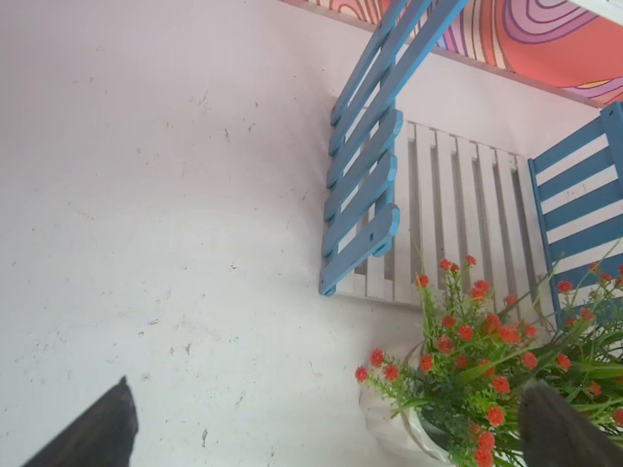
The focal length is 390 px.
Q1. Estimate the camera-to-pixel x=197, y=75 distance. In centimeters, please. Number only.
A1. 41.8

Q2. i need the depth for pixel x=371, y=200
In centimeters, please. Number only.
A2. 28.3

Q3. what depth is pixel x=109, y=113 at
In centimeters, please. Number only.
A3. 37.6

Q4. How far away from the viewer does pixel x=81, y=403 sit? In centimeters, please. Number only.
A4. 30.9

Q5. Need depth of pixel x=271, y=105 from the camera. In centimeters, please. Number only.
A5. 43.8

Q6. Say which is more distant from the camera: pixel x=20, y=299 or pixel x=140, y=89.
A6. pixel x=140, y=89

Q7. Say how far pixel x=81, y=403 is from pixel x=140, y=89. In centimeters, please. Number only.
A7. 26.8

